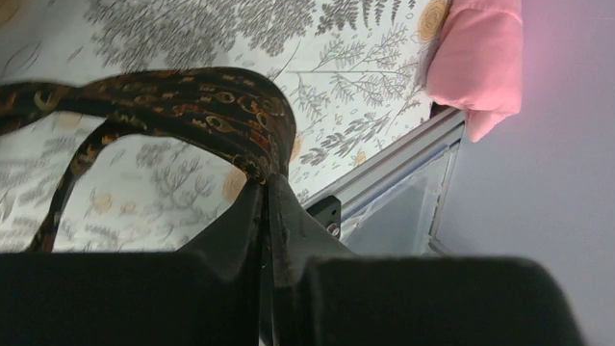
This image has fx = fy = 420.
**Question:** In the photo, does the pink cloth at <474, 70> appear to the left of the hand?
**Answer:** No.

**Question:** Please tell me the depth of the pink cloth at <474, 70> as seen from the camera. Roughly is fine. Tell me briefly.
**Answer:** Looks like 35 cm.

